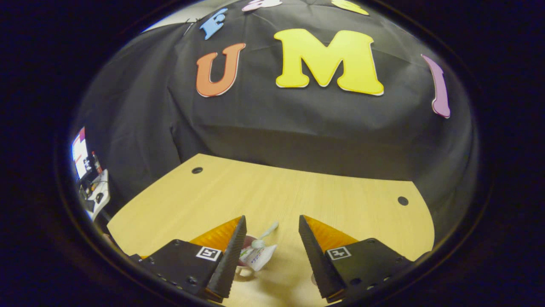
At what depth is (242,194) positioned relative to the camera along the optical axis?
0.420 metres

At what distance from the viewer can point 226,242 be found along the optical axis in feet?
0.263

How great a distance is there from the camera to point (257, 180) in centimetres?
49.2

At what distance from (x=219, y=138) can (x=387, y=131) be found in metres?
0.686

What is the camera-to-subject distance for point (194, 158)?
66.3 cm

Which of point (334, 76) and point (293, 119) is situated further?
point (293, 119)

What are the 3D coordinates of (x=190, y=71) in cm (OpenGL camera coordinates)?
(-47.8, 56.3, -52.0)

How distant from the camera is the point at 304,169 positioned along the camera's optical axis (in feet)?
1.719

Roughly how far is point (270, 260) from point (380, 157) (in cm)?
47.9

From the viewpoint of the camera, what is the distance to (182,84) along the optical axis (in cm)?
56.5

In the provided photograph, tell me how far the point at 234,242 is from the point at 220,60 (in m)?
0.722

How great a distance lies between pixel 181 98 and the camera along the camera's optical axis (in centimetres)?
60.2

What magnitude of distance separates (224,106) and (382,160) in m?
0.672

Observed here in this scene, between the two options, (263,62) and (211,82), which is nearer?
(263,62)

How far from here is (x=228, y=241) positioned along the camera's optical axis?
3.25 inches

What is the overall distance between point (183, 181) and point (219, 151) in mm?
253

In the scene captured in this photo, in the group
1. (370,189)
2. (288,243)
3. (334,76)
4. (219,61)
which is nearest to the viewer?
(288,243)

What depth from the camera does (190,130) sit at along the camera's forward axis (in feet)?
2.222

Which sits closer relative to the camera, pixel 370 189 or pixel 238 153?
pixel 370 189

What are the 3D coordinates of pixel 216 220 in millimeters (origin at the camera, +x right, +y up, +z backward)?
(-155, -194, -311)

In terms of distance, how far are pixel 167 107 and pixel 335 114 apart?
0.965 m

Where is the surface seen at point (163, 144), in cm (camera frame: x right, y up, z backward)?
(-73.4, 9.6, -68.2)

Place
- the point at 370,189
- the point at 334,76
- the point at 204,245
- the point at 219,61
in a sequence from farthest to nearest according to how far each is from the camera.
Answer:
the point at 219,61, the point at 370,189, the point at 334,76, the point at 204,245
